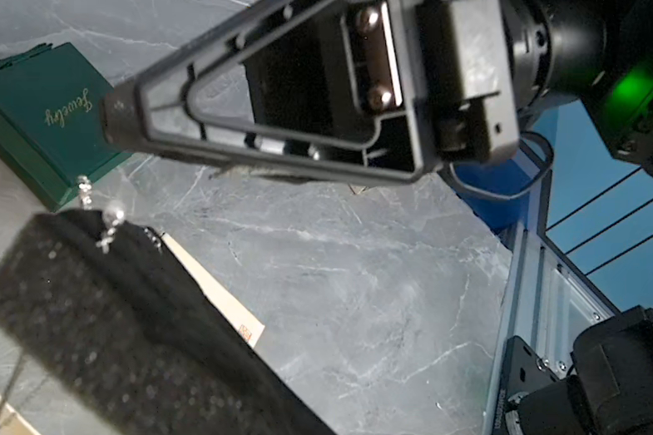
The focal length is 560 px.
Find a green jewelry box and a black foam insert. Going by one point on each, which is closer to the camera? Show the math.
Green jewelry box: at (45, 121), depth ≈ 34.2 cm
Black foam insert: at (140, 346), depth ≈ 7.6 cm
Compare the depths: 7.6 < 34.2
Closer to the camera: black foam insert
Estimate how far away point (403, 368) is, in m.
0.450
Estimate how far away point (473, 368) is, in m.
0.502
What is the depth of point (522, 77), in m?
0.202
